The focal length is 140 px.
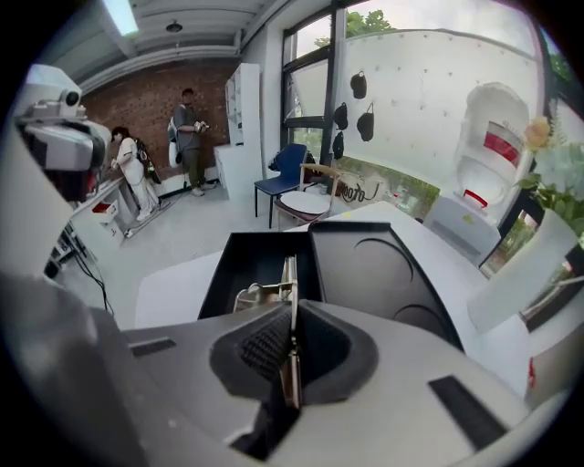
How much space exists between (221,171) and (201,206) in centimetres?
63.1

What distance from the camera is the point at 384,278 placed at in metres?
0.135

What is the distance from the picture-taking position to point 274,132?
1795mm

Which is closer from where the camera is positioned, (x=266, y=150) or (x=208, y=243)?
(x=208, y=243)

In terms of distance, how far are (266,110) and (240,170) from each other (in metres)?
0.940

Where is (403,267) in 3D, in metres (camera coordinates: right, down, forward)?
(0.138, 0.047, 0.145)

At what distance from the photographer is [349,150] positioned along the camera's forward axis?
1.216 m

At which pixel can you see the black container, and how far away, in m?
[383, 264], 0.150 m

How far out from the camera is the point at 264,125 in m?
1.661

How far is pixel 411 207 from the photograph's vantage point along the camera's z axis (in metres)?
0.984

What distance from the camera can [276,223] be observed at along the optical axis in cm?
163.1

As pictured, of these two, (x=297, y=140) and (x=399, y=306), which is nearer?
(x=399, y=306)

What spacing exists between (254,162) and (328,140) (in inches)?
44.99

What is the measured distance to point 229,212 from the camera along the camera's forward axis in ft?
5.902

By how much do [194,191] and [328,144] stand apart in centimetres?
227.3

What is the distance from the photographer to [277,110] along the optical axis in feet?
5.294

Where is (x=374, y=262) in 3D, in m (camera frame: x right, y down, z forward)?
(0.097, 0.038, 0.153)

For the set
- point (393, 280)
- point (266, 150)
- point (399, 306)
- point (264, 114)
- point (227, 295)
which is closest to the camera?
point (399, 306)
